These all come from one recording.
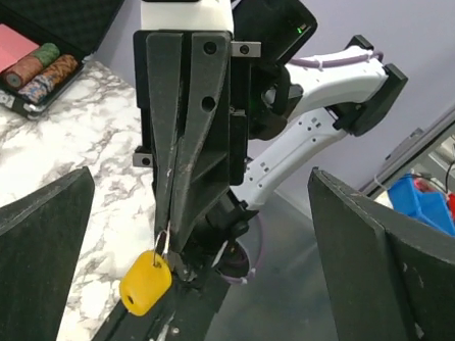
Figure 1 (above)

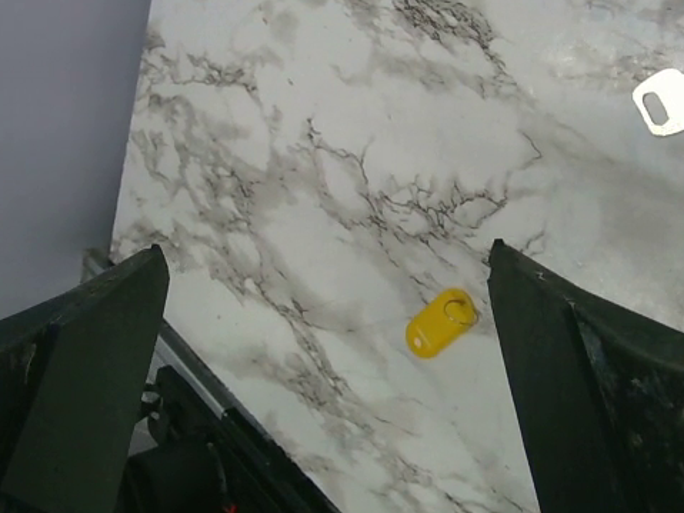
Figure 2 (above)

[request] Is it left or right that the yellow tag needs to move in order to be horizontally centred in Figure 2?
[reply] left
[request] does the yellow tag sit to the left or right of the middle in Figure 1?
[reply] left
